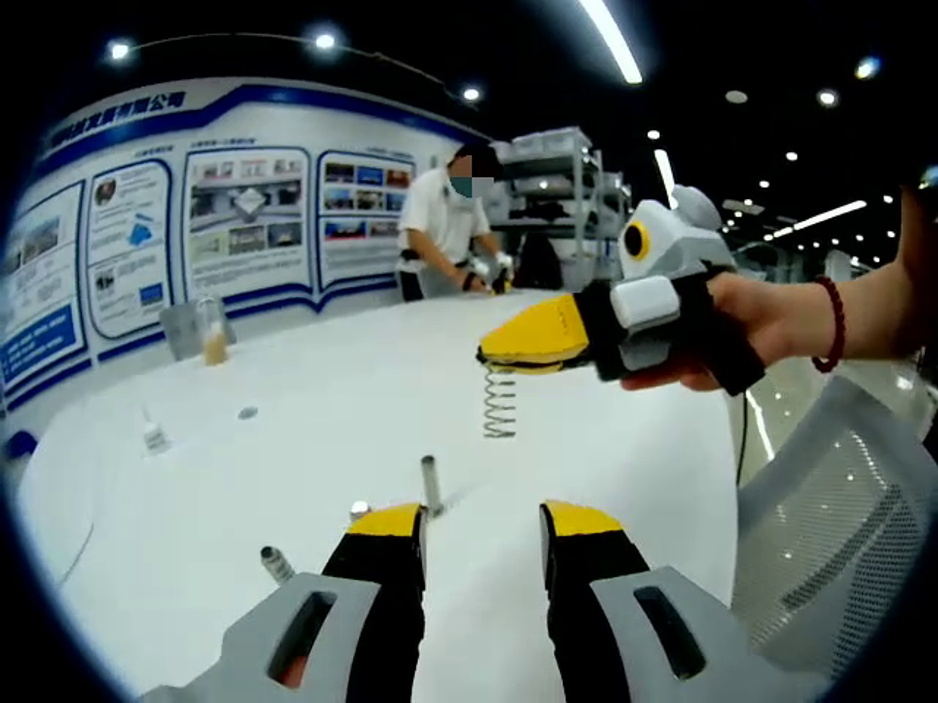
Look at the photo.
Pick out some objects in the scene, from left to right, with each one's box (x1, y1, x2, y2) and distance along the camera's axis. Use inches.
- clear plastic bottle: [196, 297, 227, 366], 22.2 in
- metal cylinder: [261, 546, 295, 584], 4.8 in
- metal cylinder: [421, 455, 444, 517], 8.8 in
- metal storage shelf: [490, 148, 627, 280], 113.4 in
- black backpack: [513, 234, 563, 290], 94.9 in

